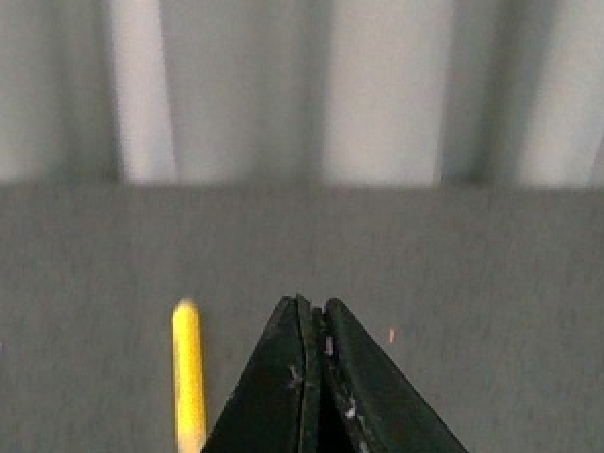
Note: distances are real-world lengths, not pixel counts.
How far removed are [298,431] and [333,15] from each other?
1.712 feet

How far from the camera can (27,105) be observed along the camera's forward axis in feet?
1.99

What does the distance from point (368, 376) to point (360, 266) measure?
1.573ft

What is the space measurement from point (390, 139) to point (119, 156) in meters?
0.21

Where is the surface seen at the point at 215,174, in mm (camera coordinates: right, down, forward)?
(-69, -42, 644)

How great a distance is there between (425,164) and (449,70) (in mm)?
82

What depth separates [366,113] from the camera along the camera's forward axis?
2.000 feet

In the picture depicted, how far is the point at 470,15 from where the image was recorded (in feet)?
1.90

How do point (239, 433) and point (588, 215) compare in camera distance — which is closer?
point (239, 433)

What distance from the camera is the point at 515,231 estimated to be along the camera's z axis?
0.60m

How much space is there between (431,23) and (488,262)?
168 millimetres

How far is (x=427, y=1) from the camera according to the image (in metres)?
0.54

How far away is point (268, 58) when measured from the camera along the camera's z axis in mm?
604

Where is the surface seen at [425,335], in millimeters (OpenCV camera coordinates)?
(73, 65, 510)

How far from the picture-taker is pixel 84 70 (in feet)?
2.02

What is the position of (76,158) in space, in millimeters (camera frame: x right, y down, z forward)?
(-187, -57, 661)

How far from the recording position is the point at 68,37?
1.954 ft

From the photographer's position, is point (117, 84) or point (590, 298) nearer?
point (590, 298)

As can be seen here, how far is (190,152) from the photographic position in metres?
0.62

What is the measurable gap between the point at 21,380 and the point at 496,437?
26.3 cm

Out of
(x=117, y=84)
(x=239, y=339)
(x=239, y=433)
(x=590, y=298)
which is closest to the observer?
(x=239, y=433)

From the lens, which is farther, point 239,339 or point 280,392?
point 239,339

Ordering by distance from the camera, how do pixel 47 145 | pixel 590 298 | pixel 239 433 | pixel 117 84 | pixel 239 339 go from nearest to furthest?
pixel 239 433
pixel 239 339
pixel 590 298
pixel 117 84
pixel 47 145
